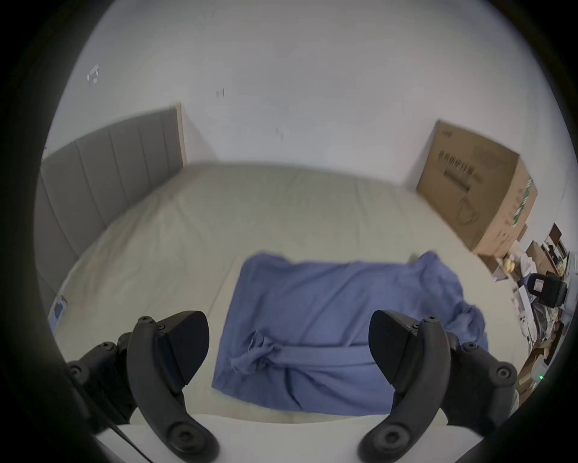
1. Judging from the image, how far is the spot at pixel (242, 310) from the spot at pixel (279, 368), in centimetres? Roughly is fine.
distance from the spot at pixel (242, 310) to the spot at pixel (279, 368) is roughly 12 centimetres
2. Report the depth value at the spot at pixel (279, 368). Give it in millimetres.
In camera coordinates, the spot at pixel (279, 368) has a depth of 206 millimetres.
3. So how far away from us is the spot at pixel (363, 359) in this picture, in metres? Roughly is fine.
The spot at pixel (363, 359) lies at roughly 0.22 metres from the camera.
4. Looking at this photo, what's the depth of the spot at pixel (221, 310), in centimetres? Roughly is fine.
From the viewpoint of this photo, the spot at pixel (221, 310) is 27 centimetres away.
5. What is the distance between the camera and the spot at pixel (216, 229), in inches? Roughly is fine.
Seen from the camera, the spot at pixel (216, 229) lies at a depth of 17 inches.
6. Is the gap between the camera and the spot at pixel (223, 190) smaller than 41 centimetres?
no
